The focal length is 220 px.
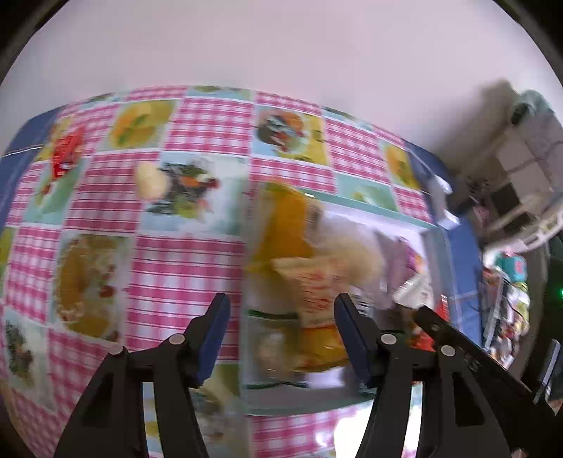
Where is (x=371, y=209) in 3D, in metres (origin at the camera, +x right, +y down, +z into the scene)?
(0.117, -0.042, 0.260)

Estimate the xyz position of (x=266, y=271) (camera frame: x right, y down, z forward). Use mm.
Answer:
(-12, 24, 180)

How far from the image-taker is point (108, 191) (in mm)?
199

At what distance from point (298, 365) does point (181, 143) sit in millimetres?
290

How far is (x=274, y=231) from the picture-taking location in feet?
0.649

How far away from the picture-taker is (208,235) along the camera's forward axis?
0.706ft

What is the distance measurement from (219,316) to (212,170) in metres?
0.205

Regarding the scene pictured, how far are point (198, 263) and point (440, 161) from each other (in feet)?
2.142

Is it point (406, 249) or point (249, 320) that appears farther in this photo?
point (406, 249)

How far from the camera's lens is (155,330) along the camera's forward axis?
0.544 ft

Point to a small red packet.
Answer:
(67, 152)

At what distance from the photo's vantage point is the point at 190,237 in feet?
0.686

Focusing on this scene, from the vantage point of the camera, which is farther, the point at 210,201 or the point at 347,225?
the point at 347,225

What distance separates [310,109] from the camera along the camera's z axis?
0.332 m

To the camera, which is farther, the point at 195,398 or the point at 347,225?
the point at 347,225

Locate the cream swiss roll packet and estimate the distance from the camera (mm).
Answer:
(317,310), 147 mm

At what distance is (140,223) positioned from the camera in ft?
0.652

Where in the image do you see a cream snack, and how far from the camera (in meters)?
[151,178], 0.194 meters

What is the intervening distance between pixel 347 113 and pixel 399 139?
136 mm

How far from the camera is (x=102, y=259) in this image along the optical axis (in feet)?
0.564
